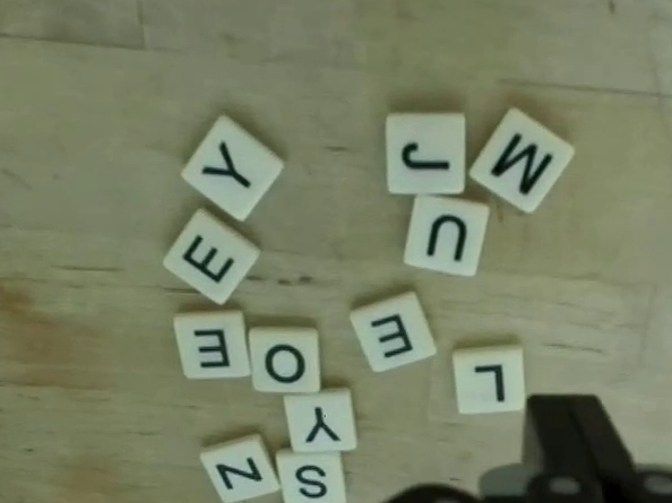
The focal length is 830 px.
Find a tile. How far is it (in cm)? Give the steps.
Location: (234, 166)
Edges: (200, 144), (264, 192)
Size in the image = sqrt((264 - 200)^2 + (192 - 144)^2) = 80 px
Real size: about 1.9 cm
Distance = focal length * real size / size in the image = 830 * 1.9 / 80 = 19.7 cm
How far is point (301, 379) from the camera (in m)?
0.23
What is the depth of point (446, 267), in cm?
20.9
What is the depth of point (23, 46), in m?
0.20
